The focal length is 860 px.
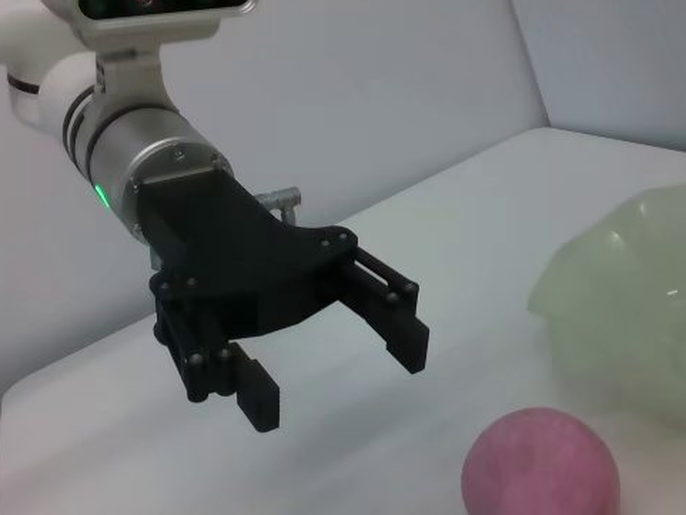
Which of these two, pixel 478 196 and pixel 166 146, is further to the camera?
pixel 478 196

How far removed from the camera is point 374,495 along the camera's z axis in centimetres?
45.8

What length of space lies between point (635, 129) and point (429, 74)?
0.213 metres

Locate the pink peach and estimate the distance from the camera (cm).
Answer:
[541,484], 35.4 cm

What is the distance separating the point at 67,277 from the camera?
2.715ft

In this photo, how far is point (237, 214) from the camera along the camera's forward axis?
362mm

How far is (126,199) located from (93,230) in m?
0.467

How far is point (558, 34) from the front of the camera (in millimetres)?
824

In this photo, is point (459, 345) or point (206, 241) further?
point (459, 345)

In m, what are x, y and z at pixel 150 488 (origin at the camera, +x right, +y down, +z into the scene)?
(-0.121, 0.145, 0.550)

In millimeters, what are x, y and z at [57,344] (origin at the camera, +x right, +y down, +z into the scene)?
(-271, 83, 839)

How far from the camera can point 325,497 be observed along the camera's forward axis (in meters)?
0.473

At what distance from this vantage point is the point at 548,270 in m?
0.488

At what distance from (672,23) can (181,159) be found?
18.12 inches

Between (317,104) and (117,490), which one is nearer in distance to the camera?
(117,490)

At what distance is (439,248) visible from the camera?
0.722m

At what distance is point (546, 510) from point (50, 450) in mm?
428

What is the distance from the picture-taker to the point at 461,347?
562 millimetres
